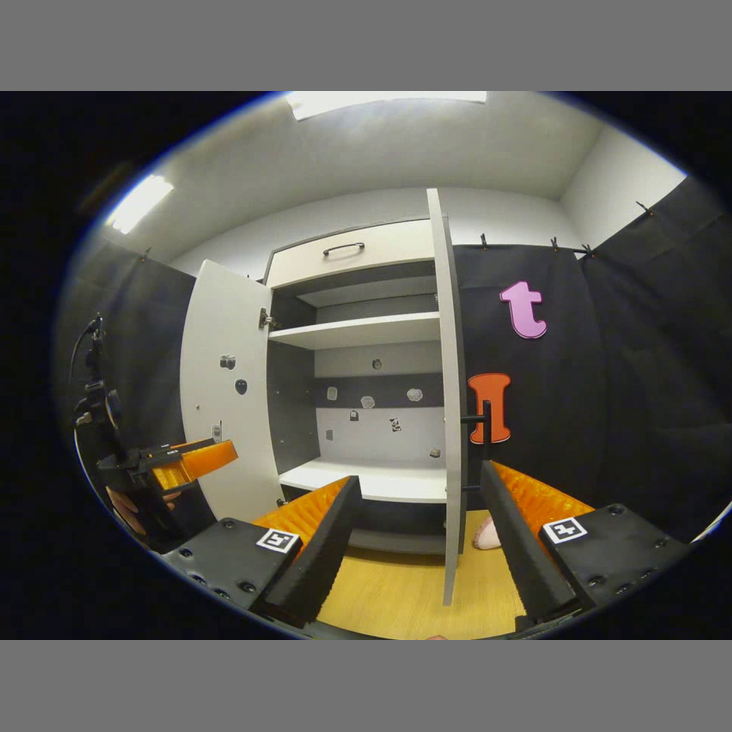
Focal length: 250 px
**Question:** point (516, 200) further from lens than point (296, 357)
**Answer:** yes

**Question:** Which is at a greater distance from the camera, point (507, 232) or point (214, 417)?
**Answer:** point (507, 232)

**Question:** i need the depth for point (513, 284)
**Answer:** 64.1 centimetres

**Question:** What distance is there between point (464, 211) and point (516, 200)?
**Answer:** 41.4 centimetres

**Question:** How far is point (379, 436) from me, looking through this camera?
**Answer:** 66.1 centimetres

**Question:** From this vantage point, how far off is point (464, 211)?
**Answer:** 107.3 centimetres

